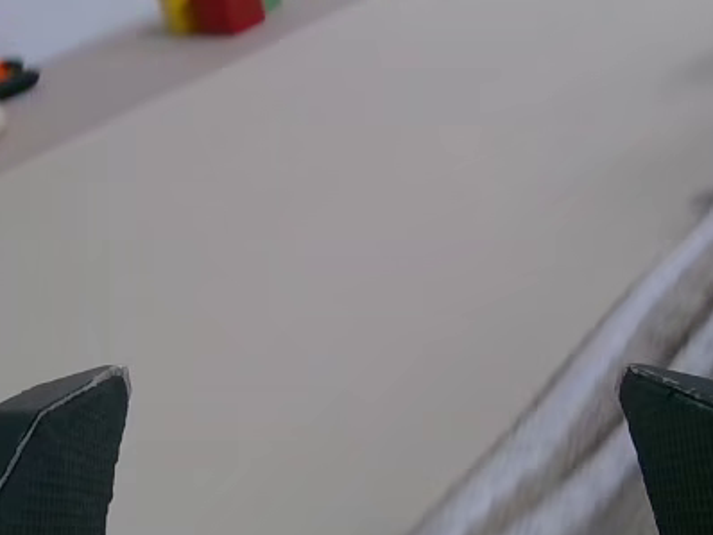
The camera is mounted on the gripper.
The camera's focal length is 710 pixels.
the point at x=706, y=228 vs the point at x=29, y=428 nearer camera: the point at x=29, y=428
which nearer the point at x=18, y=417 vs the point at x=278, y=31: the point at x=18, y=417
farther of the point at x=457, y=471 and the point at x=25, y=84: the point at x=25, y=84
